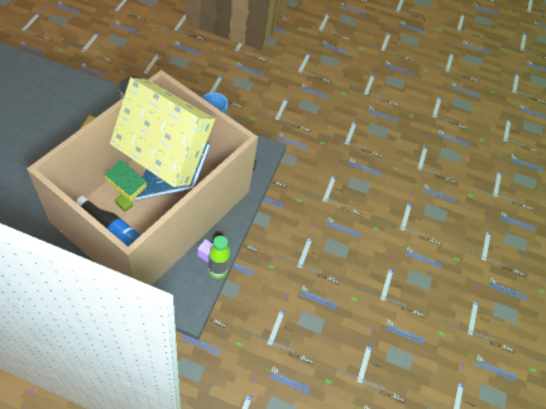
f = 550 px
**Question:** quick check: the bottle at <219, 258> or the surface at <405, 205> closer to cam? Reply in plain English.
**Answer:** The closer one is the bottle at <219, 258>.

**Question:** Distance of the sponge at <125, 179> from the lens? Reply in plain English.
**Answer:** 129 cm.

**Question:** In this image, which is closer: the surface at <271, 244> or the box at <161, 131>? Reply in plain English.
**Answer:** The box at <161, 131>, by the look of it.

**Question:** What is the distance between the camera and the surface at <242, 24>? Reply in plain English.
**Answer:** Depth: 269 cm.

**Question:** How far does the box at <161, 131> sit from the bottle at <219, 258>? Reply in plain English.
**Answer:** 30 cm

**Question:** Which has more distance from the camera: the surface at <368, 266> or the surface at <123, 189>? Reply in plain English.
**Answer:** Farther: the surface at <368, 266>

